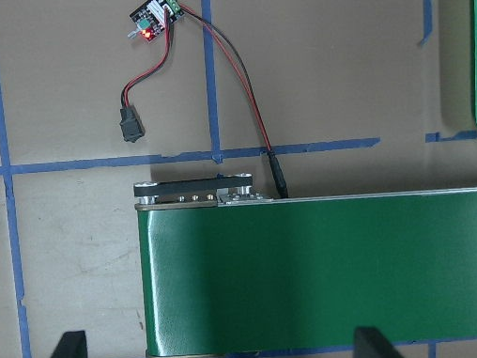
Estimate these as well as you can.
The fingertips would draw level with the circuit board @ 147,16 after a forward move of 13.3 inches.
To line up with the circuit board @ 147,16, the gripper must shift left.
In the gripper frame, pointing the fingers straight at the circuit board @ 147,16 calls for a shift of 2.1 inches left and 7.9 inches up.
